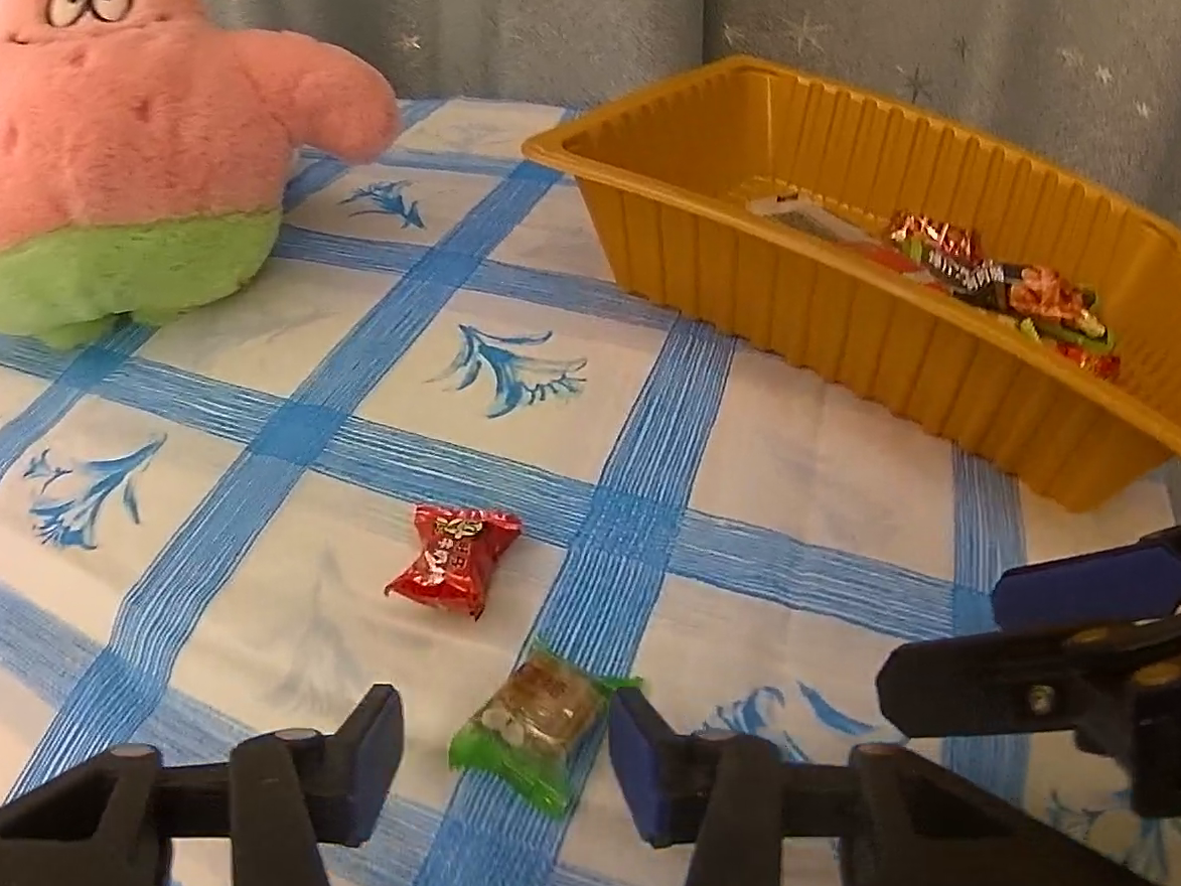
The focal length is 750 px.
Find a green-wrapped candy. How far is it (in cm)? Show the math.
Position in the image: (544, 722)
Endpoints: (505, 782), (564, 660)
Size in pixels = sqrt((564 - 505)**2 + (782 - 660)**2) = 136 px
Real size ~ 3.2 cm
Depth = focal length * real size / size in pixels = 750 * 3.2 / 136 = 17.6 cm
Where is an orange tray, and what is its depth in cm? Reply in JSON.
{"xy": [831, 325], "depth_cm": 23.2}
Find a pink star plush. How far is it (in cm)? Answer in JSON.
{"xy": [117, 155], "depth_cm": 21.6}
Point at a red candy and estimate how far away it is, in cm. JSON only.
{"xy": [450, 560], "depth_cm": 19.4}
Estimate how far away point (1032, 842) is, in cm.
6.1
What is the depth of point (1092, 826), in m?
0.14
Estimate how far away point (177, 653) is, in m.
0.20
